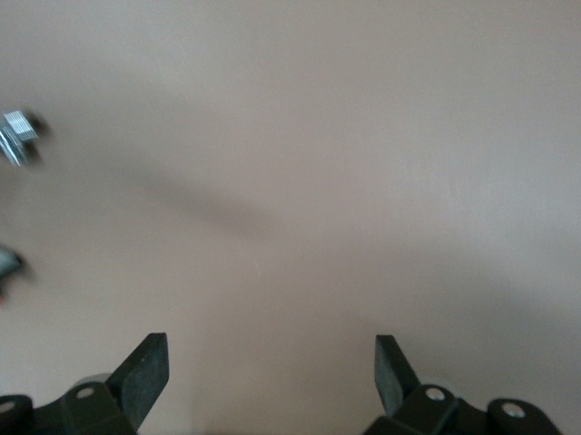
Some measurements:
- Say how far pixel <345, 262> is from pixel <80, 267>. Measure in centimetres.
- about 27.1 cm
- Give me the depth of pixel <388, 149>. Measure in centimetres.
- about 32.6 cm
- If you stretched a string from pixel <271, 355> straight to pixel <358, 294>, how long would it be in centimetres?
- about 11.4 cm
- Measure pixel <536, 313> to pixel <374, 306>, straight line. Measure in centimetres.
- about 16.6 cm
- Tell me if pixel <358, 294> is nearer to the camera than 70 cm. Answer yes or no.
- yes
